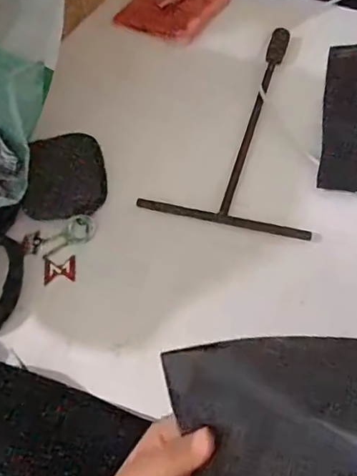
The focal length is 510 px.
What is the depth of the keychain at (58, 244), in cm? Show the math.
Edge pixels: (26, 252), (95, 225)
Physical span ≈ 7.3 cm
Span in pixels = √((95 - 26)² + (252 - 225)²) = 74 px
Depth = focal length · physical span / span in pixels = 510 · 7.3 / 74 = 50.3 cm
